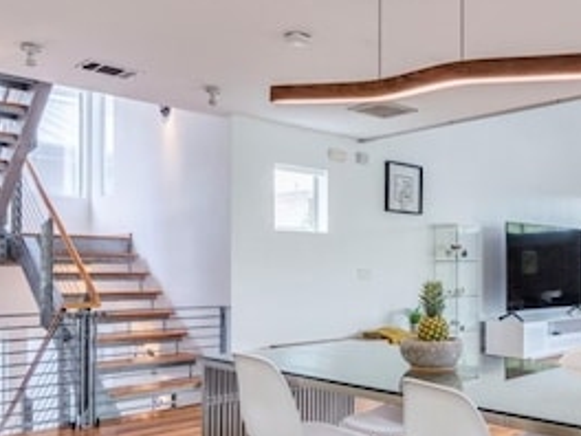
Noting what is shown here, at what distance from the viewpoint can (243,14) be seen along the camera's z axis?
3.53 meters

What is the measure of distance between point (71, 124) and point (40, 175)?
680mm

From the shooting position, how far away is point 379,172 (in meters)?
6.58

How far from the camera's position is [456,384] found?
2094 millimetres

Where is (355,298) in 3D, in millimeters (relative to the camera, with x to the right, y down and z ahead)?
(648, 786, 6333)

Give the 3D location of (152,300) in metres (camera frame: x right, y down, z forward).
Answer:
(-1.28, 0.83, 6.72)

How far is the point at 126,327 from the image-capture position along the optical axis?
20.6 feet

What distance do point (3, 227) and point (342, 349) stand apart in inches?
170

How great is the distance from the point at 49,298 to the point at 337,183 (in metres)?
2.59

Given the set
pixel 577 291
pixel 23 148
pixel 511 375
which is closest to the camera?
pixel 511 375

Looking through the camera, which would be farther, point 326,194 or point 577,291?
point 577,291

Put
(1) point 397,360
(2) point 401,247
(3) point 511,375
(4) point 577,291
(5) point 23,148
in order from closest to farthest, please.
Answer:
1. (3) point 511,375
2. (1) point 397,360
3. (5) point 23,148
4. (2) point 401,247
5. (4) point 577,291

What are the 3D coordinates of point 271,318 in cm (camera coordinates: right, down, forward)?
(-13, 88, 577)

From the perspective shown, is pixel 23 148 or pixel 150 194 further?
pixel 150 194

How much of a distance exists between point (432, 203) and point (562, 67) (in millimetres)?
4771

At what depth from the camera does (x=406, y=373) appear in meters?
2.37

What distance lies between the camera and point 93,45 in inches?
163

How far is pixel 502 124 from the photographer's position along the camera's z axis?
7.79m

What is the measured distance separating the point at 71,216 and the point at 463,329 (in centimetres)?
456

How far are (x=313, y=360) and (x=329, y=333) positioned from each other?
11.1ft

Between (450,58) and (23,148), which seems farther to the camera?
(23,148)

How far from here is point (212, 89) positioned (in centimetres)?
496

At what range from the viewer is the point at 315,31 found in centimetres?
370
